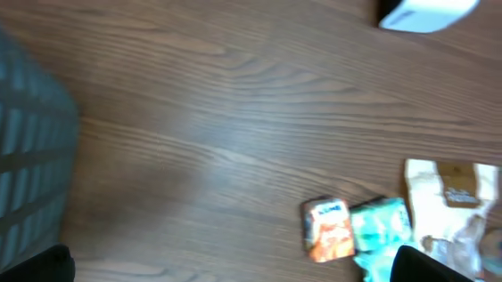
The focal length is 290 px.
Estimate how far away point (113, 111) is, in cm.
34.1
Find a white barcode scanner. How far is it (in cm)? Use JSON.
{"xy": [411, 16], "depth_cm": 35.7}
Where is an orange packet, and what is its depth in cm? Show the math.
Position in the image: (330, 245)
Edges: (323, 200), (332, 259)
Apparent size = √((332 - 323)² + (259 - 200)²) = 60 px
Real size ≈ 7.6 cm
Distance from the camera = focal length · real size / apparent size = 290 · 7.6 / 60 = 36.7 cm
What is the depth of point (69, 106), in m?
0.278
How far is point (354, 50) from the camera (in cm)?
38.4
